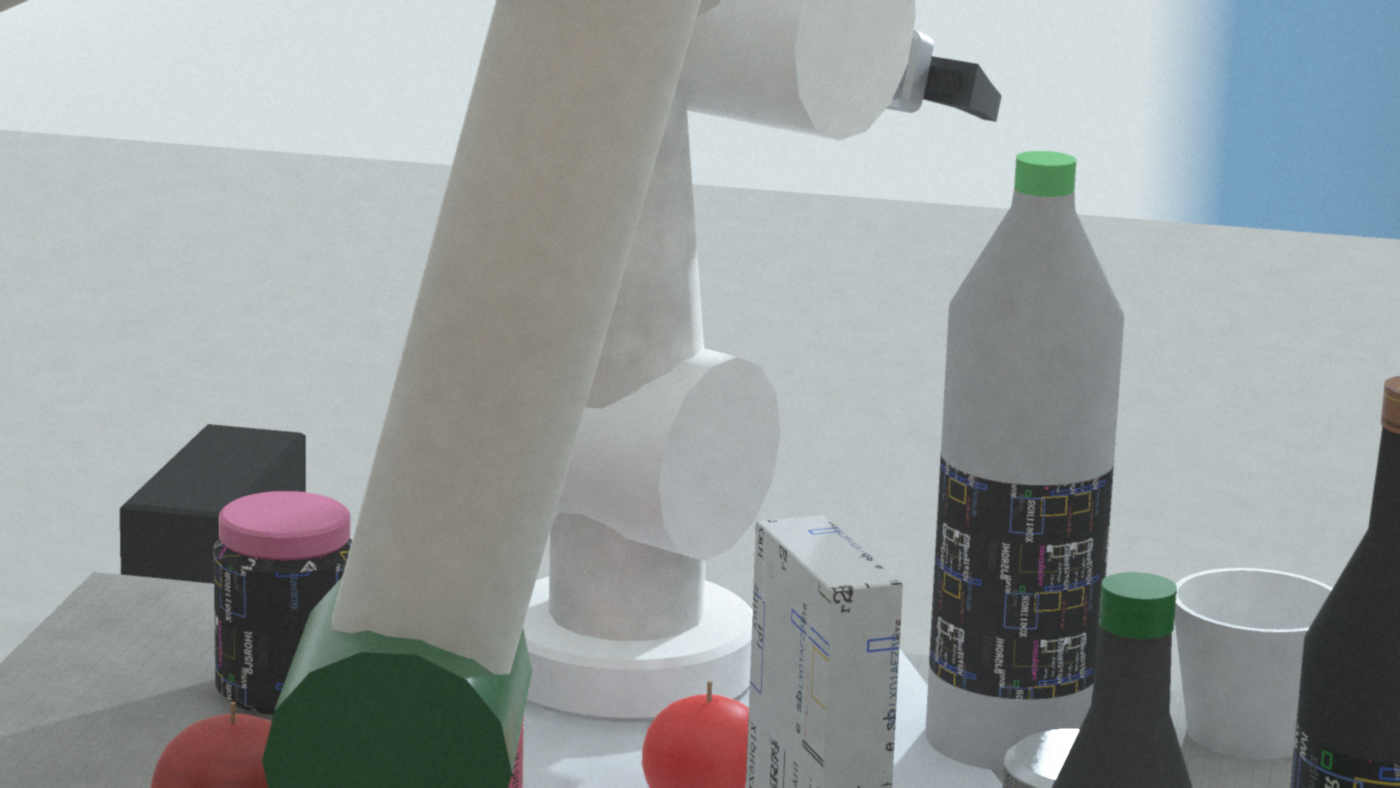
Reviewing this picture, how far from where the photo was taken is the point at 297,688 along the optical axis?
1.445 metres

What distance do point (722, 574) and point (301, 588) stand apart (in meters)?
2.656

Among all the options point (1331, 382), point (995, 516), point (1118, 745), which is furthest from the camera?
point (1331, 382)

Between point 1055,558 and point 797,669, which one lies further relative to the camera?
point 1055,558

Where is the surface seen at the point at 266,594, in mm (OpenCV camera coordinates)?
(-223, 103, 1818)

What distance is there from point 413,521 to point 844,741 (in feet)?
0.802

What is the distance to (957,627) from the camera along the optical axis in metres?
1.795

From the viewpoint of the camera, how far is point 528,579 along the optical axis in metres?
1.472

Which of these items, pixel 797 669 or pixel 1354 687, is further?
pixel 797 669

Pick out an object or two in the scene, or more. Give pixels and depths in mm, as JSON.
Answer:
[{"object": "jar", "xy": [271, 587], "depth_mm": 1816}]

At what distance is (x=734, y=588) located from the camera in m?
4.415

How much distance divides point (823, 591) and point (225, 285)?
4.156m

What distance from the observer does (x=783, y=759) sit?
1618 millimetres

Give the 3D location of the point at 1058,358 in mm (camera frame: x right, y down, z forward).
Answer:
(176, -17, 1737)

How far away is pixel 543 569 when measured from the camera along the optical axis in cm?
445.7

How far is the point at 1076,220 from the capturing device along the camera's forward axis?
175.2 centimetres

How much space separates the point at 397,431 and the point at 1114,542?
324.7 centimetres

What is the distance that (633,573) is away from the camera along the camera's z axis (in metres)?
1.852
